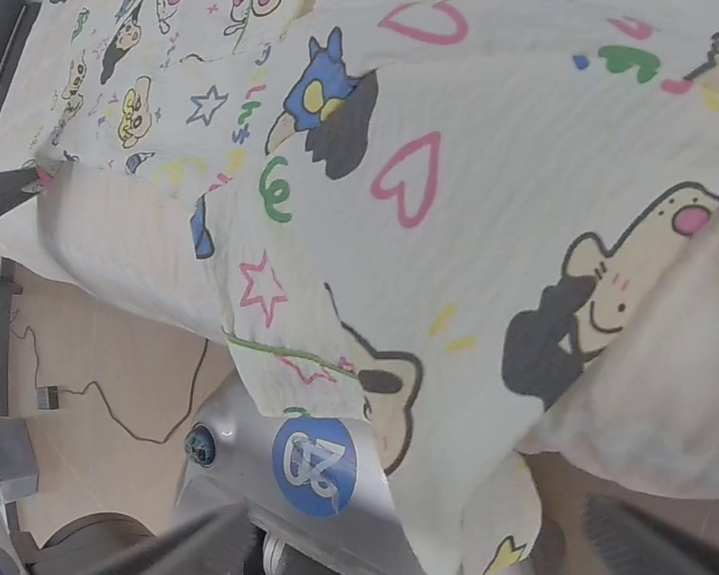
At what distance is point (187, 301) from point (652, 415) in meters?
0.205

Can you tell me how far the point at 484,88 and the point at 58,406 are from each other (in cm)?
196.2

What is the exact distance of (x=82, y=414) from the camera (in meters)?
1.311

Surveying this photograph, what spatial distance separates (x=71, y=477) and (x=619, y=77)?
1.983m

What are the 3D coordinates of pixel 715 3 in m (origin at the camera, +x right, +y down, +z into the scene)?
(0.084, -0.071, 0.065)

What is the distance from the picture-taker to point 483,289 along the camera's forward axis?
9.3 centimetres

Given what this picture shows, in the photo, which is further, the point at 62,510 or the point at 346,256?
the point at 62,510

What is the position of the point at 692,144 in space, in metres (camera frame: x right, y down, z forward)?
(0.072, -0.033, 0.070)

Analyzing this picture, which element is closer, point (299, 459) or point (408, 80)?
point (408, 80)

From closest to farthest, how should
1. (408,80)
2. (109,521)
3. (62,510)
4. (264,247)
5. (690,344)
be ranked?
1. (690,344)
2. (408,80)
3. (264,247)
4. (109,521)
5. (62,510)

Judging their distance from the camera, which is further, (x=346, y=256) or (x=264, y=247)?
(x=264, y=247)

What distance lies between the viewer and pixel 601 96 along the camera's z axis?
0.078 metres

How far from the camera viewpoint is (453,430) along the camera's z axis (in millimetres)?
90

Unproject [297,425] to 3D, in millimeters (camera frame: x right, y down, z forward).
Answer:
(-58, 125, 363)

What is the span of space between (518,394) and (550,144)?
0.192 ft

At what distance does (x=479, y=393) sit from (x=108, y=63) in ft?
1.142

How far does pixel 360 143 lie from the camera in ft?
0.382

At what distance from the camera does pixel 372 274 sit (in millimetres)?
107

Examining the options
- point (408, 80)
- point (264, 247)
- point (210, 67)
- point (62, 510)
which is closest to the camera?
point (408, 80)

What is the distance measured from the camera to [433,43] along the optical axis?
4.12 inches

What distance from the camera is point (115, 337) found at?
1150 millimetres

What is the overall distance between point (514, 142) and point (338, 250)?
5.5 cm

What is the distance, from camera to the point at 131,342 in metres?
1.088
